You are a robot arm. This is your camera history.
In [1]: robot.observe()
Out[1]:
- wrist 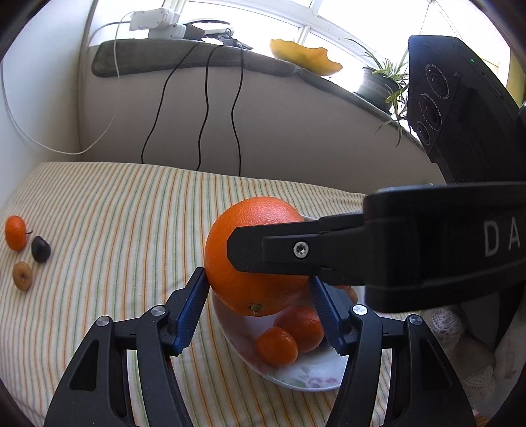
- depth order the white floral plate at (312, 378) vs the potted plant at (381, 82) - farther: the potted plant
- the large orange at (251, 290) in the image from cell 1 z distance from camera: 0.090 metres
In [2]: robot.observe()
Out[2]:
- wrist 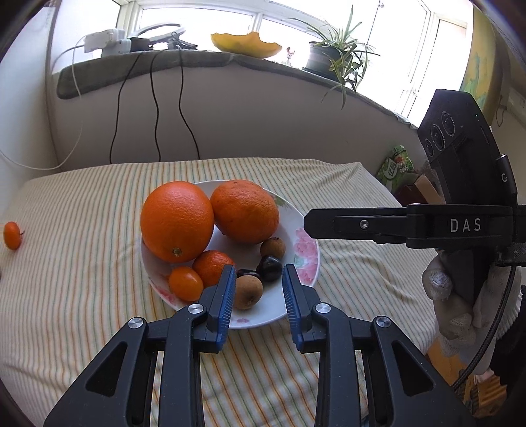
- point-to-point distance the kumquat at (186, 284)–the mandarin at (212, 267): 0.026 metres
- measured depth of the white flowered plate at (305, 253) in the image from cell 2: 0.206 metres
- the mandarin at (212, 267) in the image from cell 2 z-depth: 0.153 metres
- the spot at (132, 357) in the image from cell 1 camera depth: 0.100 metres
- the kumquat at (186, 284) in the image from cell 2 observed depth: 0.137 metres
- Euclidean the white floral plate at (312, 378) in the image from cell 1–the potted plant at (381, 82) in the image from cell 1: 0.629 metres
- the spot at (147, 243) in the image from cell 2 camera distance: 0.144 metres
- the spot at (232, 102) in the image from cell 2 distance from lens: 0.418 metres
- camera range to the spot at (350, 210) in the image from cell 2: 0.108 metres
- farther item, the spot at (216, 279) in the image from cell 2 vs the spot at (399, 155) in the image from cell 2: the spot at (399, 155) in the image from cell 2
